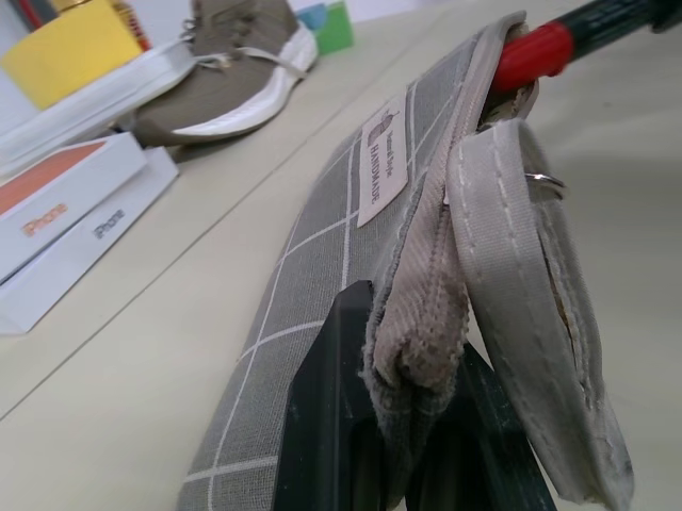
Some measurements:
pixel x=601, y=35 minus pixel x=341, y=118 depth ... -218 mm
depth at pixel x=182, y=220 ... 310 mm
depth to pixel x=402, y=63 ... 435 mm
